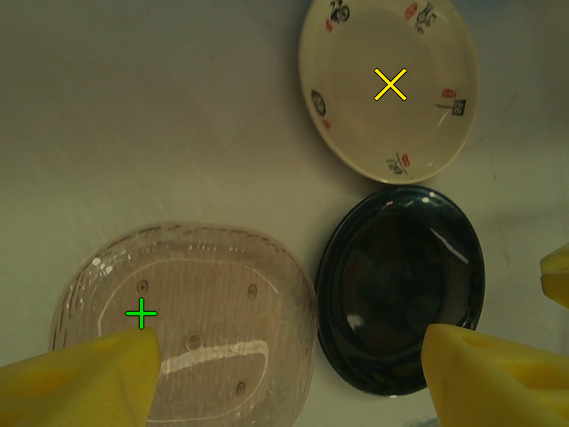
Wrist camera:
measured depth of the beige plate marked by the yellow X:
25.5 centimetres.
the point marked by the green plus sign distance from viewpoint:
19.7 centimetres.
